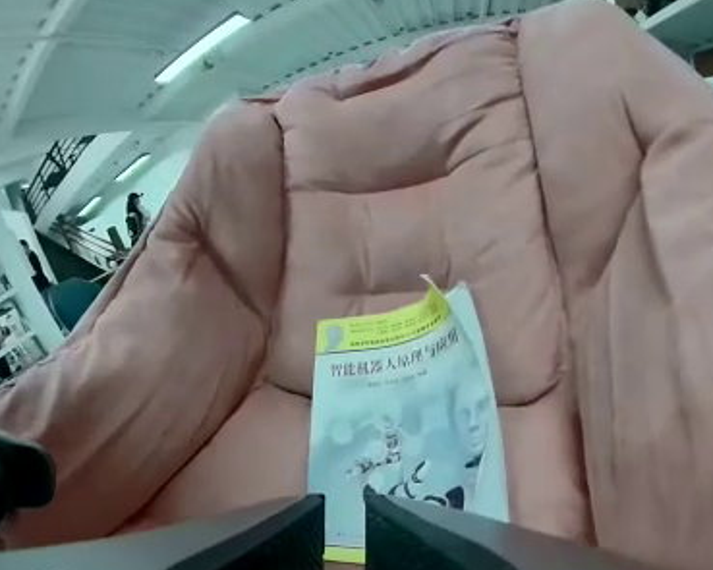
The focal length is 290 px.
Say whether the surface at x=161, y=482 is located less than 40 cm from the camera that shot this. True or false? True.
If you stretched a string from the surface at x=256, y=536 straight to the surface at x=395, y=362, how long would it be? About 23.5 cm.
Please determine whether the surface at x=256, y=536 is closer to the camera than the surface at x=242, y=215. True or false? True.
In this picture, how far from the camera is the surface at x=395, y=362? About 28.2 cm.
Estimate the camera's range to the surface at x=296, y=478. About 23.6 cm.
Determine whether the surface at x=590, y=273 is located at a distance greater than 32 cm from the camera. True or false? False.
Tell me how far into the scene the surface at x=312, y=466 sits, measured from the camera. About 24.2 cm.
